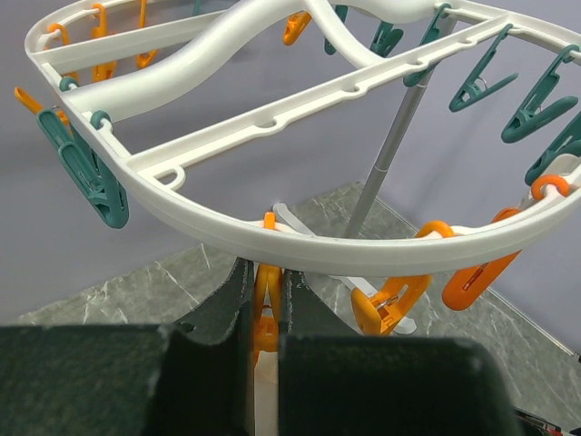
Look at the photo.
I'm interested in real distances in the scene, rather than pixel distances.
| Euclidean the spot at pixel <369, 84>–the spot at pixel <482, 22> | 180mm |
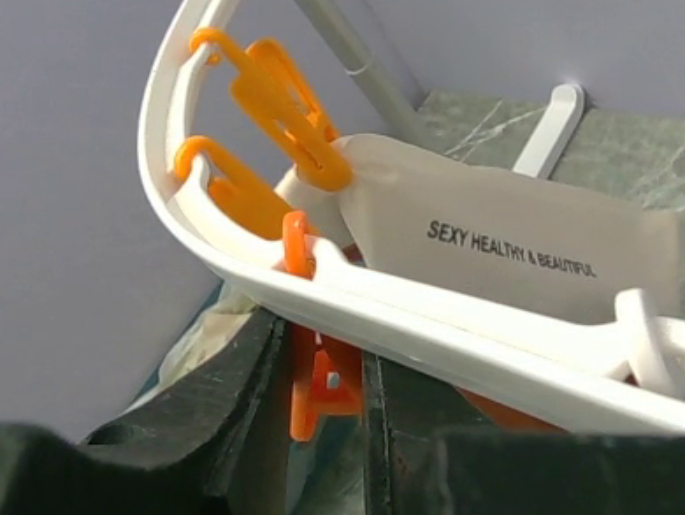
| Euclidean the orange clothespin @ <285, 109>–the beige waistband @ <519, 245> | 84mm |
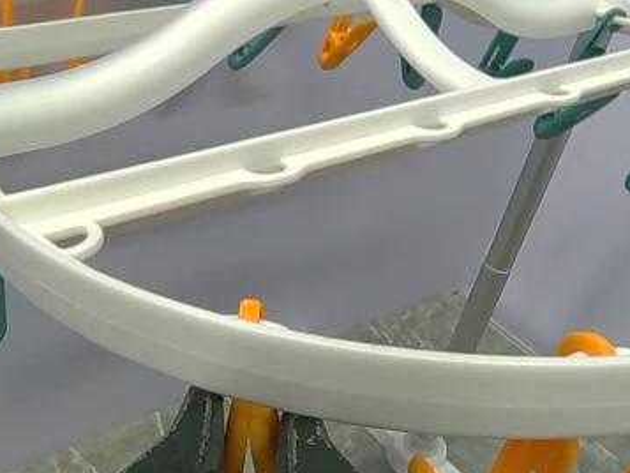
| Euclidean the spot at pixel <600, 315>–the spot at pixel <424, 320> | 225mm |
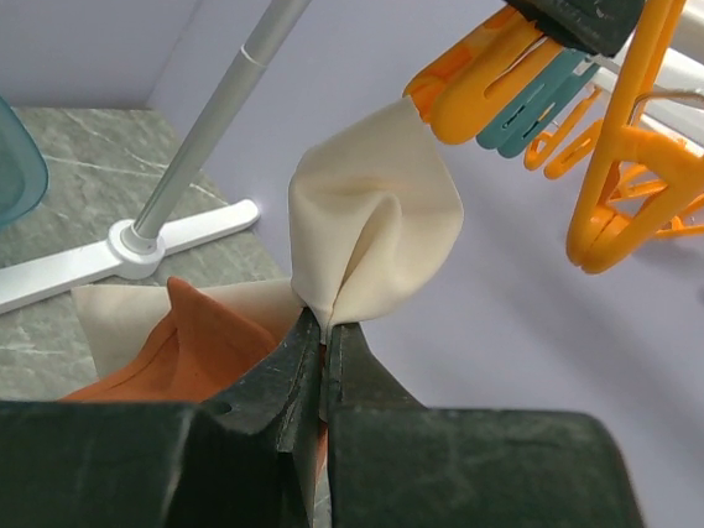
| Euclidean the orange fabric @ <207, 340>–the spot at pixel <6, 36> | 506mm |
